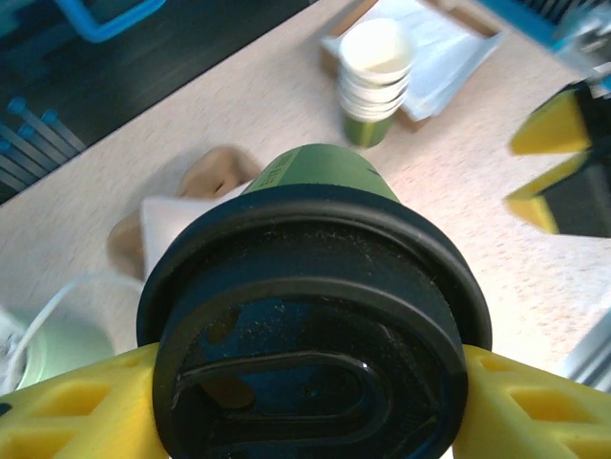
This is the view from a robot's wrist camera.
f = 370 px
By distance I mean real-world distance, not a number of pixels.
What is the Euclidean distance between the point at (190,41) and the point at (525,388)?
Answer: ~668 mm
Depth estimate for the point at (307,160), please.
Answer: ~126 mm
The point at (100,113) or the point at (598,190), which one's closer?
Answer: the point at (598,190)
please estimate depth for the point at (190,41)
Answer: ~600 mm
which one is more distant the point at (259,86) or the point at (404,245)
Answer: the point at (259,86)
